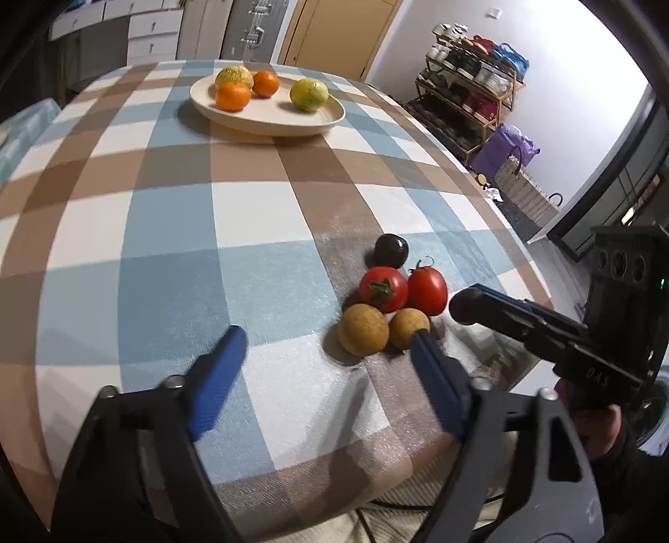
Which is further off, the spot at pixel (x=491, y=214) or the spot at pixel (x=476, y=131)? Reply in plain English.
The spot at pixel (x=476, y=131).

Which is further off, the spot at pixel (x=217, y=275) or the spot at pixel (x=475, y=213)? Reply in plain English.
The spot at pixel (x=475, y=213).

Which is further off, the spot at pixel (x=152, y=148) or the spot at pixel (x=266, y=469)? Reply in plain English.
The spot at pixel (x=152, y=148).

What's the distance to the spot at pixel (x=480, y=109) from the camera position? Round it. Reply in plain English.
Somewhere near 46 inches.

How far are the spot at pixel (x=491, y=214) and the spot at pixel (x=475, y=213) from each other? Round it. Reply in plain English.
I'd say 2 inches.

What is the Euclidean distance between the spot at pixel (x=480, y=109) and the spot at pixel (x=152, y=148)? Round it. Reply in plain English.
Around 67 inches.

How far would I have to move to get from the spot at pixel (x=217, y=275) to the spot at pixel (x=476, y=131) in a straight line? Round it. Reply in plain English.
Around 72 inches, point to point.

